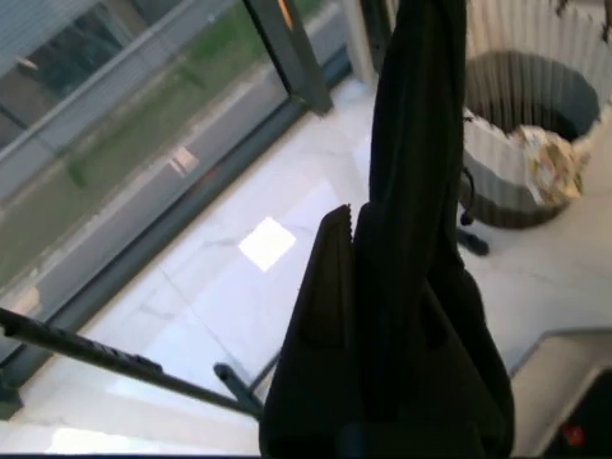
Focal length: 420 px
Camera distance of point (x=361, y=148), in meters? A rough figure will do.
1.47 m.
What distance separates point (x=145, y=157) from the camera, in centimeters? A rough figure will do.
139 cm.
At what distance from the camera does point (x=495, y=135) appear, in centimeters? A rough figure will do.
79 cm.
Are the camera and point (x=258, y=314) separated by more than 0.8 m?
Yes.
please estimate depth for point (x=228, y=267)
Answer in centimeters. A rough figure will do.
138 cm.
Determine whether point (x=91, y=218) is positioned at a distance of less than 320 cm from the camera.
Yes.
